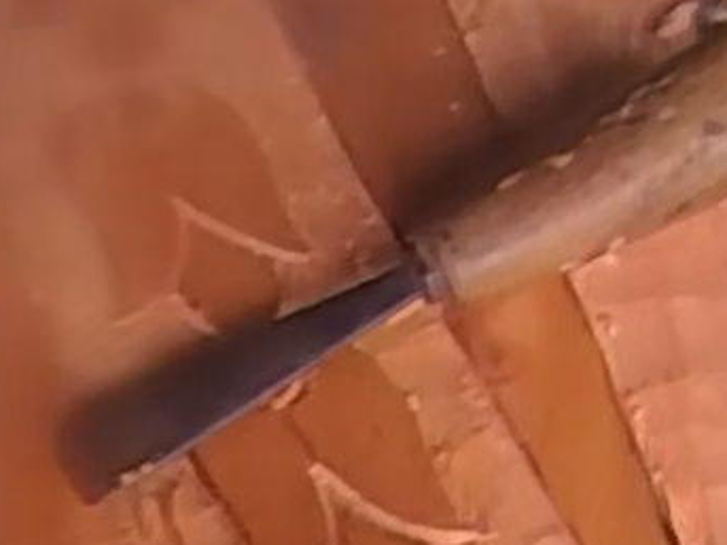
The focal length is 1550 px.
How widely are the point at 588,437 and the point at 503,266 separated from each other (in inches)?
1.82

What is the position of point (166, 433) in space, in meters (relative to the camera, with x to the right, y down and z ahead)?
(-0.046, 0.038, 0.365)

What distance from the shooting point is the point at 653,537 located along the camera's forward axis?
1.173 ft

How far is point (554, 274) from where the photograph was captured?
1.276ft

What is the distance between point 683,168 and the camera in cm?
37.7

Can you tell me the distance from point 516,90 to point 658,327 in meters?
0.084

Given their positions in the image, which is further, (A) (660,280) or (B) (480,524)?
(A) (660,280)

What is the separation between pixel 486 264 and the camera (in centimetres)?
36.8

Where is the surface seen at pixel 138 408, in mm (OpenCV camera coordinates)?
(-53, 32, 371)

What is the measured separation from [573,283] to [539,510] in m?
0.065

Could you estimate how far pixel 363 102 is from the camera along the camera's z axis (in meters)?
0.429

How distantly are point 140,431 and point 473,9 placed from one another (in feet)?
0.537

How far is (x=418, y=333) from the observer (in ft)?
1.268

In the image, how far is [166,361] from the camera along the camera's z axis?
0.380 meters

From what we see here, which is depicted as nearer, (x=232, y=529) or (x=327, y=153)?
(x=232, y=529)

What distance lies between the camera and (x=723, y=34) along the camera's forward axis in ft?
1.273

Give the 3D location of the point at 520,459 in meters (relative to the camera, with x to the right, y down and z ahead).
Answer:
(0.037, 0.044, 0.367)

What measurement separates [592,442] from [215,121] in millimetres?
135

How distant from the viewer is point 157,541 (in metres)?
0.354

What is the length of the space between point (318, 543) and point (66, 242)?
0.103 meters

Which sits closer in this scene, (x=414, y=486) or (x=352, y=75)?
(x=414, y=486)
